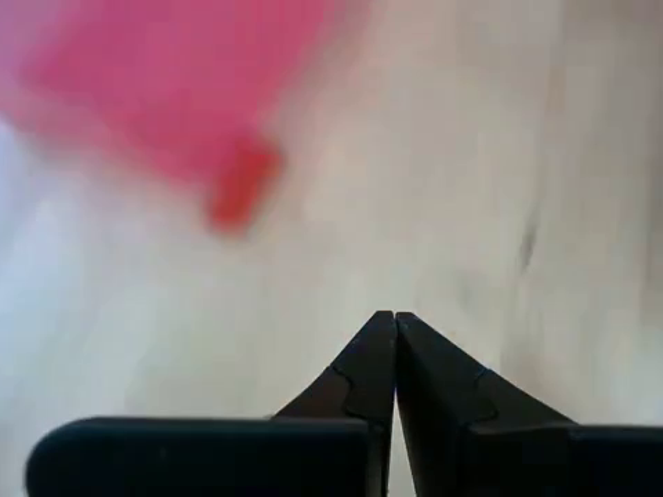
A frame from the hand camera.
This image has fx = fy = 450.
1. Please report the distance between the lens and pixel column 434, row 352.
It's 8.0 centimeters away.
2. Give the depth of pixel column 61, row 334 relative to the camera.
Maybe 21.7 centimeters.
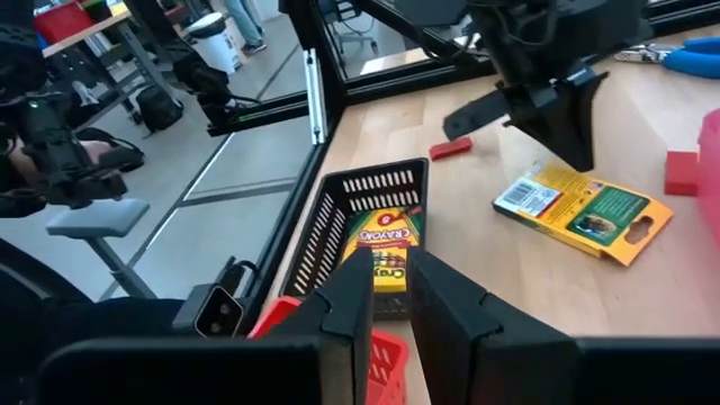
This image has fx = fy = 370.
3. Please report the distance between the lens and the crayon box located at column 387, row 241.
It's 34.0 centimeters away.
4. Give the depth of pixel column 642, row 207 relative to the camera.
Maybe 28.4 centimeters.
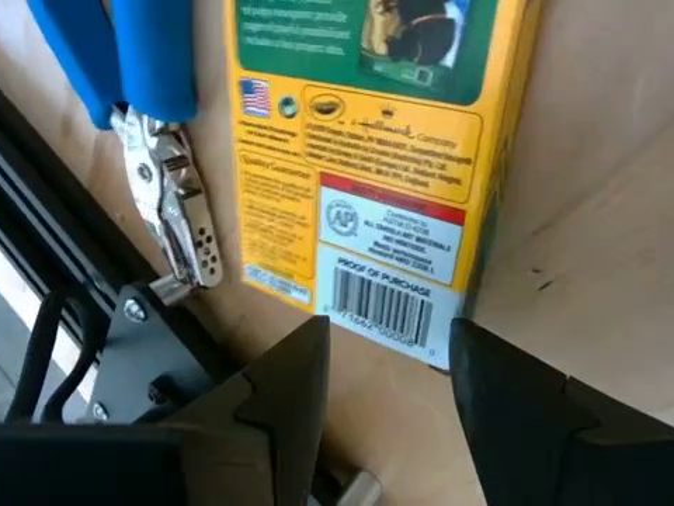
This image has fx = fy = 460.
5. Please report the distance between the lens and the pliers located at column 152, row 114.
It's 13.5 centimeters away.
6. Give the depth of the box located at column 369, row 167 relative to the camera.
Maybe 10.2 centimeters.
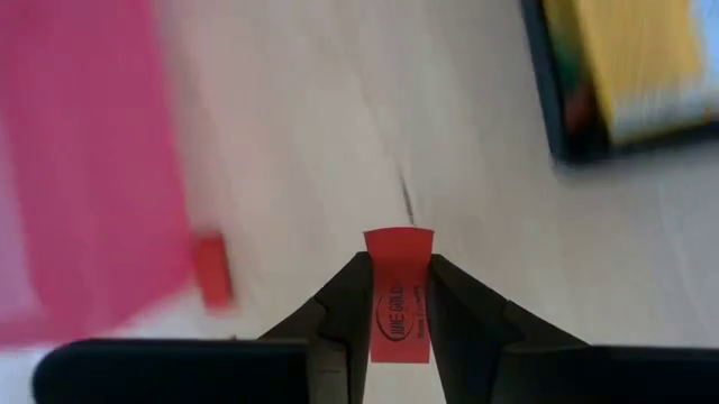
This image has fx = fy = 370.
7. Please report the distance between the lens and the small red block located at column 400, row 294.
It's 10.8 centimeters away.
8. Give the depth of pixel column 552, row 231 relative to the camera.
Maybe 17.2 centimeters.
